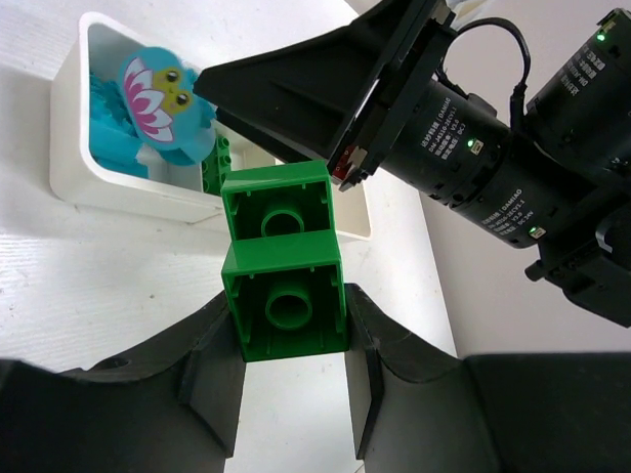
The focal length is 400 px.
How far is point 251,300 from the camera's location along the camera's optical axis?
129 millimetres

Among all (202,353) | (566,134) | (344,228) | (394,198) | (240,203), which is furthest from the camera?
(394,198)

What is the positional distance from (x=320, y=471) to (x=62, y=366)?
255 mm

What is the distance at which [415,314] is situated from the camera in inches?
25.29

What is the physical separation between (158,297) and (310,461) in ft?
0.695

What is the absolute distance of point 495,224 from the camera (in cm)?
22.7

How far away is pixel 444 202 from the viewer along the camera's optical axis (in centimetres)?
23.1

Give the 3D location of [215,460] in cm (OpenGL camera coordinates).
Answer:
(-2.3, -5.1, -9.0)

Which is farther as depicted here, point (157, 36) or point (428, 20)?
point (157, 36)

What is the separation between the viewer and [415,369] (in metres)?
0.069

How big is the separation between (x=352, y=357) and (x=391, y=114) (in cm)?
13.1

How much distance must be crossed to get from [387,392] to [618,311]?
0.767 feet

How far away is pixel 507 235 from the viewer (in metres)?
0.230

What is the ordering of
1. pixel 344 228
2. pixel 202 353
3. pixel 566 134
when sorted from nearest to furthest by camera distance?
pixel 202 353
pixel 566 134
pixel 344 228

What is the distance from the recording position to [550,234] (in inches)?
8.79

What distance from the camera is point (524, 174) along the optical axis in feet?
0.691

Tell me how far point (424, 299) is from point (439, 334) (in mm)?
82

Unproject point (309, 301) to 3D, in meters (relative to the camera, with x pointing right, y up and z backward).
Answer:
(-0.002, -0.020, -0.120)

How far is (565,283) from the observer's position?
22.8 centimetres

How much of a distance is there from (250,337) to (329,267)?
3.4cm

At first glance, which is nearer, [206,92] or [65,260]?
[206,92]

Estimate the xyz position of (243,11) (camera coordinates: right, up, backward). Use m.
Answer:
(-0.080, 0.249, -0.447)

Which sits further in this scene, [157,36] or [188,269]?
[157,36]
